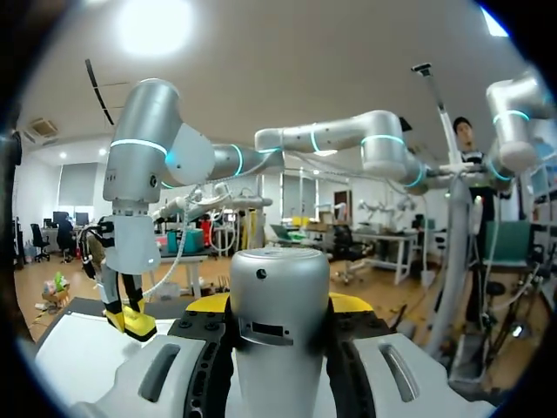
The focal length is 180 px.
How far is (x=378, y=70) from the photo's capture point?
133.9 cm

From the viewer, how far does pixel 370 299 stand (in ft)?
6.275

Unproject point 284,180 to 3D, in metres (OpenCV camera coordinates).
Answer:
(0.029, -0.973, 5.072)

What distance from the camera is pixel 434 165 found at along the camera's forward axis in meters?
3.273

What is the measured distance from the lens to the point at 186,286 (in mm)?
2064

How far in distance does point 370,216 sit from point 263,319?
3.431 m

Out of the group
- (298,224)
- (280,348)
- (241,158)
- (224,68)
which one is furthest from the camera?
(298,224)

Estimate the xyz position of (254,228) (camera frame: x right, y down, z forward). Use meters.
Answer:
(-0.328, 0.148, 2.103)

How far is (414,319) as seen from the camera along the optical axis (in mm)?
1277

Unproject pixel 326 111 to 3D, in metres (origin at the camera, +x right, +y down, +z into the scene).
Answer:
(0.667, -1.586, 2.445)

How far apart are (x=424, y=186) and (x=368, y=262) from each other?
3.089 metres

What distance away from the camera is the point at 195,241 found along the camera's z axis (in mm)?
1248

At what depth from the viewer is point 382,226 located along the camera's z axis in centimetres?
298.5

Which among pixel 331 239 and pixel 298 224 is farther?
pixel 298 224

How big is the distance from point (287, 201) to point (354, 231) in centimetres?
230.5

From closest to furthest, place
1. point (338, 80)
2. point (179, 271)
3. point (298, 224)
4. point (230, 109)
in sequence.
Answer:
point (338, 80), point (230, 109), point (179, 271), point (298, 224)

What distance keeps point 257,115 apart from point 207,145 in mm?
2773

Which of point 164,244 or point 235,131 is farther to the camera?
point 235,131

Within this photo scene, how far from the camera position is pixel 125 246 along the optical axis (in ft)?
0.558

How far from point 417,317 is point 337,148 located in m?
1.899

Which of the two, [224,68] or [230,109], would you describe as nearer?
[224,68]

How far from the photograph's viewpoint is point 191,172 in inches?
11.74

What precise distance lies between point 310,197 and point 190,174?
4.791 metres
